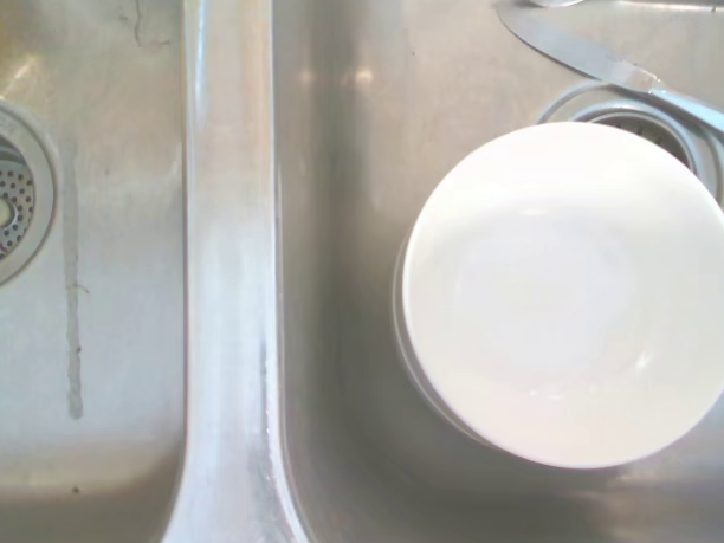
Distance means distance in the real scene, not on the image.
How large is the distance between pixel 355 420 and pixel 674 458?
16.7 cm

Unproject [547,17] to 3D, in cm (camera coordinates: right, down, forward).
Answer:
(10.1, -13.9, 39.1)

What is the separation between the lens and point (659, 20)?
0.39 m

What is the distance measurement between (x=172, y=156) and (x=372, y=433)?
18.8 cm

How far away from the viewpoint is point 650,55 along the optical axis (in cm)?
39.1

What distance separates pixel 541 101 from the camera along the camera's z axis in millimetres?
392

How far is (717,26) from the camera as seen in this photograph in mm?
390

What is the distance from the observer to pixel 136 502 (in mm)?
377

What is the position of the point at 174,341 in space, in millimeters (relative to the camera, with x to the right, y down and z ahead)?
(-102, 38, 389)

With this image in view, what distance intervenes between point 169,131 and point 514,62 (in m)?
0.19

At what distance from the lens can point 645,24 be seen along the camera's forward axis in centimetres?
39.1

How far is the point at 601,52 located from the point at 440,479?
24.8 cm

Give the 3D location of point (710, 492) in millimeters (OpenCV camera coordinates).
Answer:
(179, 114, 365)

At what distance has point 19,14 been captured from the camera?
0.40 metres

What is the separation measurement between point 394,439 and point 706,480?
0.533ft

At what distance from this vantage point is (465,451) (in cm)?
38.2

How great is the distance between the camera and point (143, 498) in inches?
14.86
